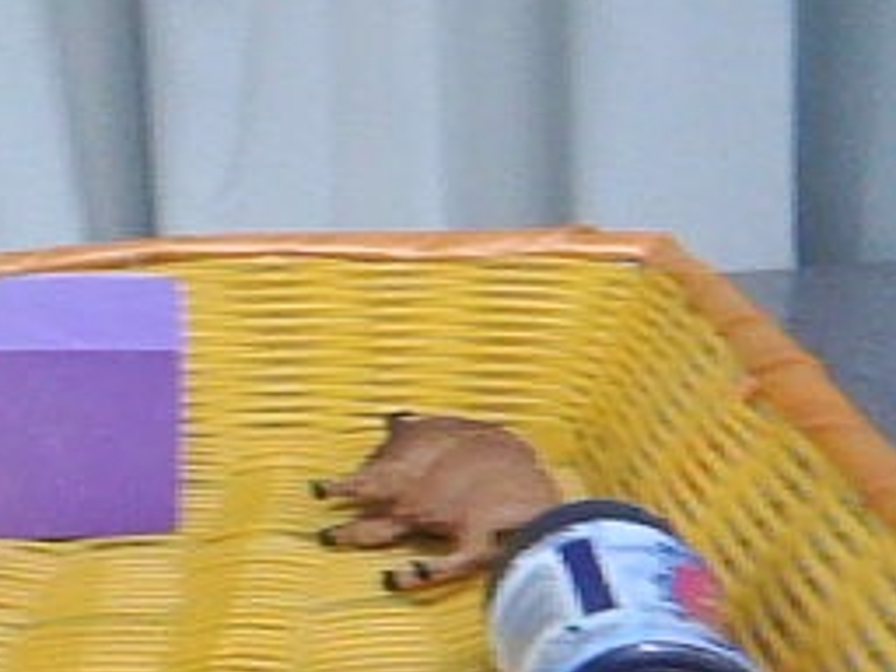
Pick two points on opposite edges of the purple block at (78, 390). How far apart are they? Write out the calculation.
True size ≈ 8.0 cm
Edge pixels: (78, 274), (78, 537)
Size in pixels = 537 - 274 = 263 px
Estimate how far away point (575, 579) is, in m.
0.345
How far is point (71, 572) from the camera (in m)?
0.480
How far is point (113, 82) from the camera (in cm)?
76.3
